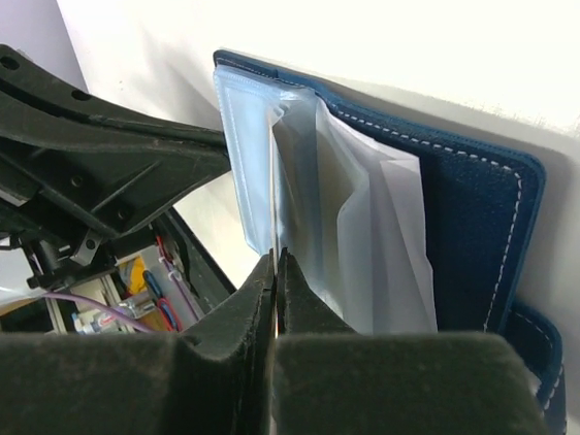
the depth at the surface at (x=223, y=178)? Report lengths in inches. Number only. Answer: 10.1
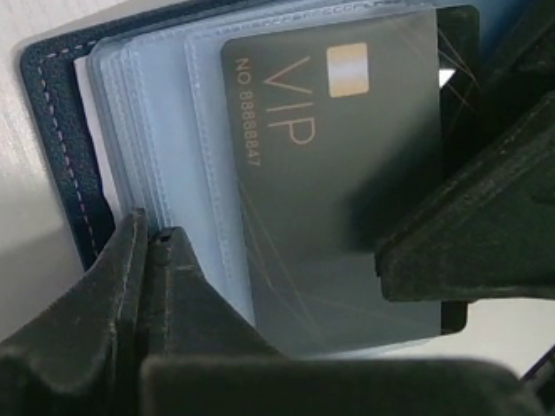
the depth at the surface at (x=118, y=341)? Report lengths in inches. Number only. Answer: 3.1
